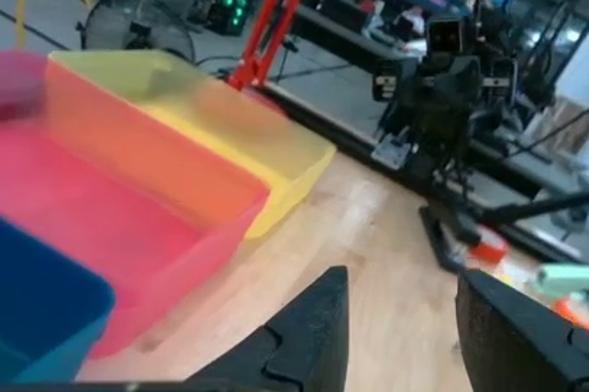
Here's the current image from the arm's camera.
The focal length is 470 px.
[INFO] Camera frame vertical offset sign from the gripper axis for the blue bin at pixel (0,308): down
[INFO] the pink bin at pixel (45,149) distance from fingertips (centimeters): 42.2
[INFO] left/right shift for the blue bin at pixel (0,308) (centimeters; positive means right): -19.5
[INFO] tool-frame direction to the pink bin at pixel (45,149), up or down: down
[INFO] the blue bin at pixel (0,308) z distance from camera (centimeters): 24.1
